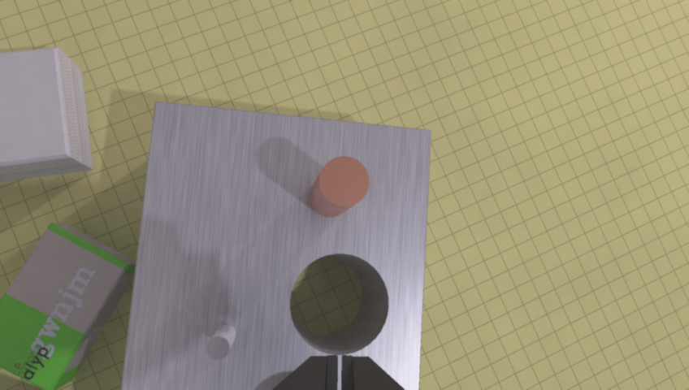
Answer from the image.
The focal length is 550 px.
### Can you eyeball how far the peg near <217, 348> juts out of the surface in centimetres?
3 centimeters

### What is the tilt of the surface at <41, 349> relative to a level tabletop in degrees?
0°

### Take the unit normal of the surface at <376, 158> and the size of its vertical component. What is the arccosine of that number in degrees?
0°

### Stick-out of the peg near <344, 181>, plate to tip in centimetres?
4 centimeters

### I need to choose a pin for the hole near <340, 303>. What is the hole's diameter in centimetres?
4 centimeters

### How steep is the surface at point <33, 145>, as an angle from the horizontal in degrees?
0°

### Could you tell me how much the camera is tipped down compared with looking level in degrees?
79°

